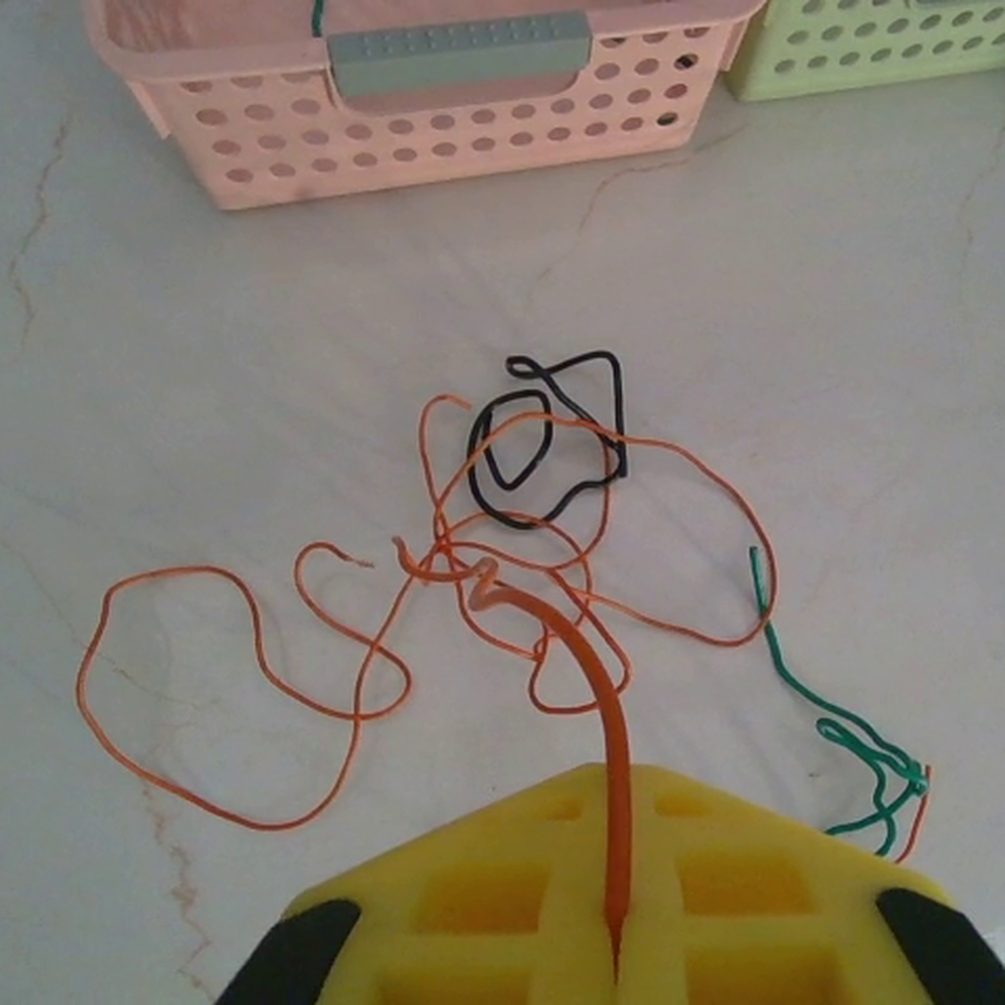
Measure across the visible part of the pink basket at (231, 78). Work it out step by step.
Actual span ≈ 19.4 cm
Edge pixels: (141, 104), (702, 104)
Span in the image = 702 − 141 = 561 px
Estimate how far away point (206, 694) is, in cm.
26.6
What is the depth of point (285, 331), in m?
0.303
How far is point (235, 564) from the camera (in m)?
0.279
